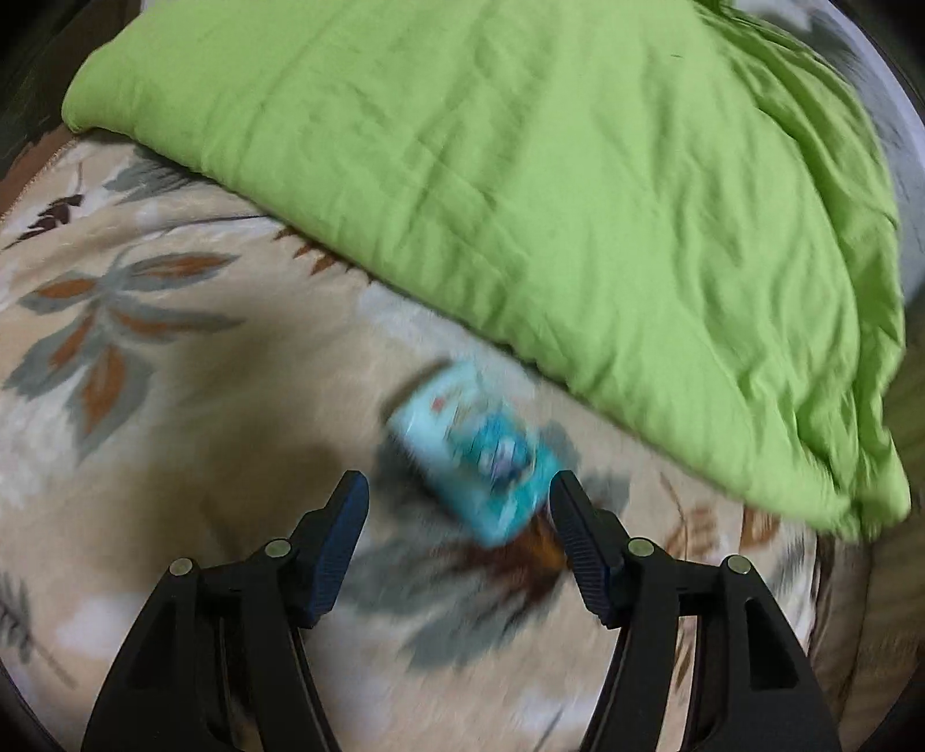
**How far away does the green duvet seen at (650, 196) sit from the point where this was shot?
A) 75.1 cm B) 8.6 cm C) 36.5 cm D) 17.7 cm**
D

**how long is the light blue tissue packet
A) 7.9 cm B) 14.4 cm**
A

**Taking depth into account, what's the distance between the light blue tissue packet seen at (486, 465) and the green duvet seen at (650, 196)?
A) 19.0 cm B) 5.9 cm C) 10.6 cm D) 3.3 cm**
A

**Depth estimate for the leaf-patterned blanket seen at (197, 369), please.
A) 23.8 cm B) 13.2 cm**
B

